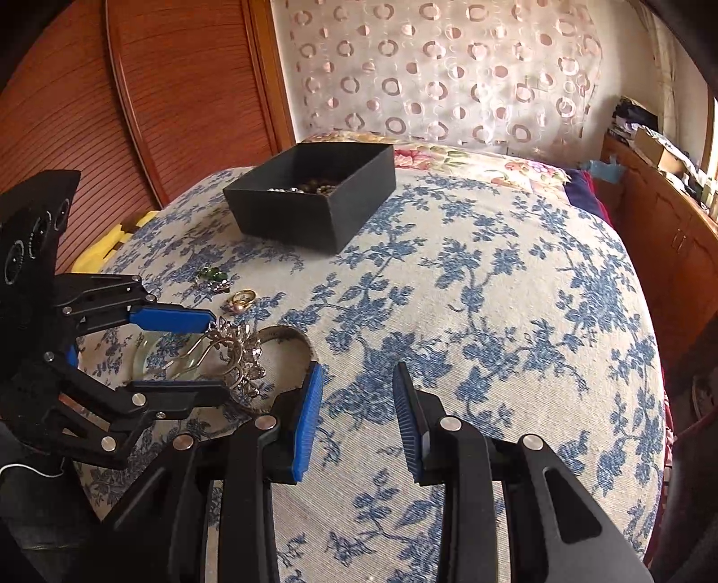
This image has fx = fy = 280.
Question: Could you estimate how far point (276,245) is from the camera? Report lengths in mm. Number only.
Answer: 252

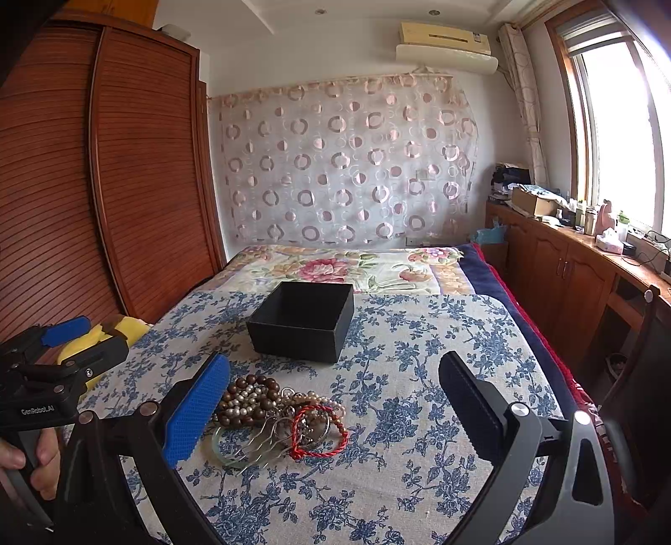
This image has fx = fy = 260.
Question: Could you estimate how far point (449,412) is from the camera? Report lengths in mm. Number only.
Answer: 242

